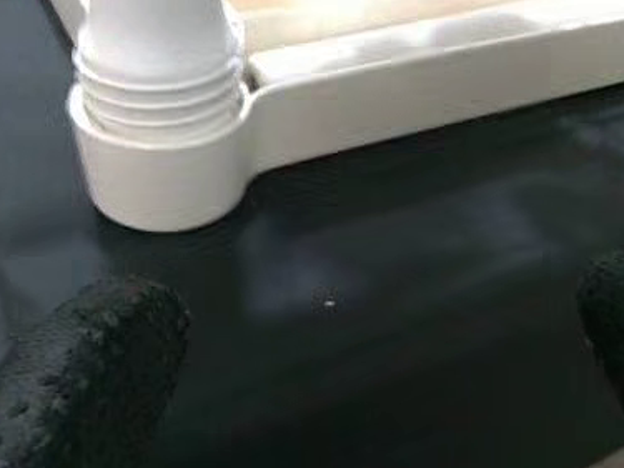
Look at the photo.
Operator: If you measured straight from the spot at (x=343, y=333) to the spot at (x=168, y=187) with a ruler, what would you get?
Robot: approx. 0.069 m
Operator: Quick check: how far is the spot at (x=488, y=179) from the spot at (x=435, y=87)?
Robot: approx. 0.042 m
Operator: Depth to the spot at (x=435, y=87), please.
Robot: approx. 0.264 m
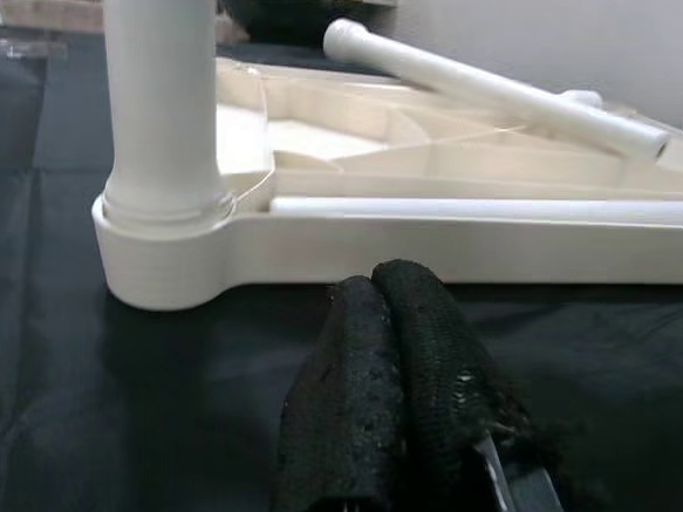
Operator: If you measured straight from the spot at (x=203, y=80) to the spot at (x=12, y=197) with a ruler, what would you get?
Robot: approx. 0.185 m
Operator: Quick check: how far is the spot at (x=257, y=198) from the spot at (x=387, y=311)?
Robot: approx. 0.142 m
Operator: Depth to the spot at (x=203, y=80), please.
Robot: approx. 0.163 m
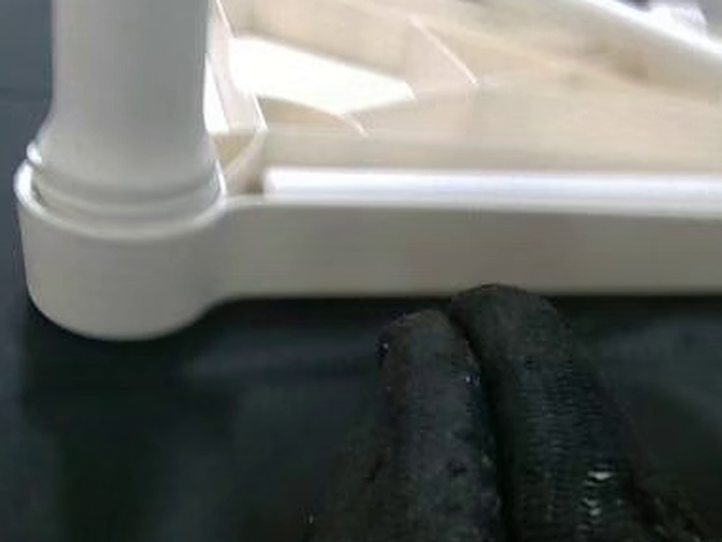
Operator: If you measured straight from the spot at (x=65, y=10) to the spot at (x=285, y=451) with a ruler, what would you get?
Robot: approx. 0.118 m
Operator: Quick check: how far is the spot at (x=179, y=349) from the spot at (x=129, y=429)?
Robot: approx. 0.032 m
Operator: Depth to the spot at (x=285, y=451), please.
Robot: approx. 0.200 m
